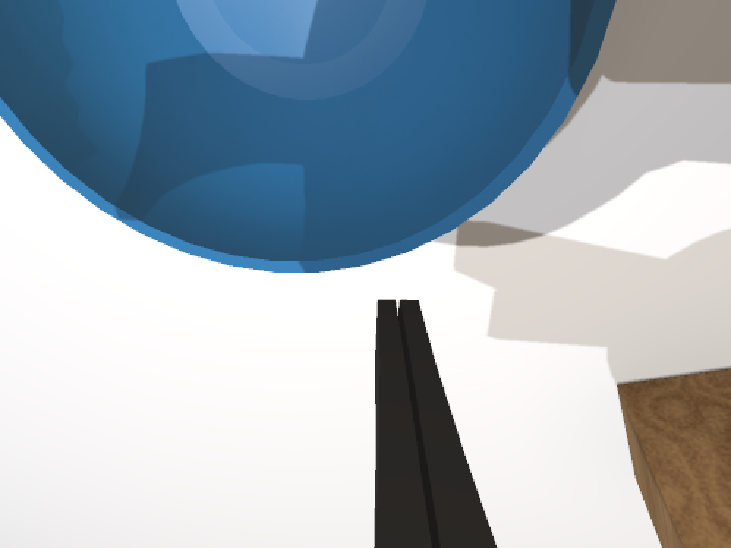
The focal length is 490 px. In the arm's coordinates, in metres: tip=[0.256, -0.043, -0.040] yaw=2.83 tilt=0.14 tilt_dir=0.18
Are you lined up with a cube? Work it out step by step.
Cube: pixel (702, 481)
Spot straight below the gripper: (402, 210)
Gap right in the picture ≈ 0.086 m
Gap up in the picture ≈ -0.057 m
Picture right, in the arm's axes = (cos(yaw), sin(yaw)) = (cos(2.83), sin(2.83)) = (-0.952, 0.307)
Picture up, in the arm's axes = (-sin(yaw), cos(yaw)) = (-0.307, -0.952)
Move = gap right × picture right + gap up × picture up = 0.086 × (-0.952, 0.307) + (-0.057) × (-0.307, -0.952) = (-0.064, 0.081) m
Target = tip + move = (0.256, -0.043) + (-0.064, 0.081) = (0.192, 0.038) m
Distance to move = √((-0.064)² + 0.081²) = 0.103 m
Lined up (within 0.02 m)? 0.103 ≥ 0.02, so no
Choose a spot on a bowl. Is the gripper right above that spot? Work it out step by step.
Bowl: pixel (284, 2)
Spot straight below the gripper: (402, 210)
Gap right in the picture ≈ -0.031 m
Gap up in the picture ≈ 0.056 m
Picture right, in the arm's axes = (cos(yaw), sin(yaw)) = (cos(2.83), sin(2.83)) = (-0.952, 0.307)
Picture up, in the arm's axes = (-sin(yaw), cos(yaw)) = (-0.307, -0.952)
Move = gap right × picture right + gap up × picture up = -0.031 × (-0.952, 0.307) + 0.056 × (-0.307, -0.952) = (0.012, -0.063) m
Target = tip + move = (0.256, -0.043) + (0.012, -0.063) = (0.268, -0.106) m
Distance to move = √(0.012² + (-0.063)²) = 0.064 m
Lined up (within 0.02 m)? 0.064 ≥ 0.02, so no
